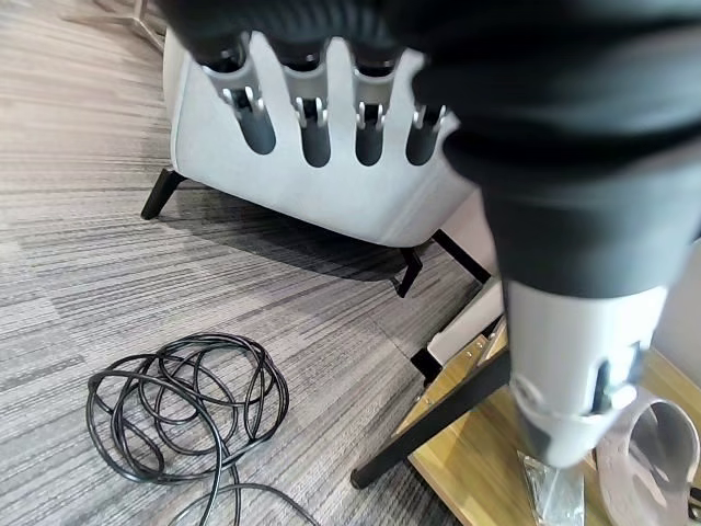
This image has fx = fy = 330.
Query: Say which is more distant from the camera: the point at 535,487 or the point at 387,198. Format: JSON
Result: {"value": "point at 387,198"}
Query: Say which is more distant from the camera: the point at 356,329 or the point at 296,179. Format: JSON
Result: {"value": "point at 356,329"}
Query: Say which is more distant from the camera: the point at 468,269 or the point at 320,73. Format: JSON
Result: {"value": "point at 468,269"}
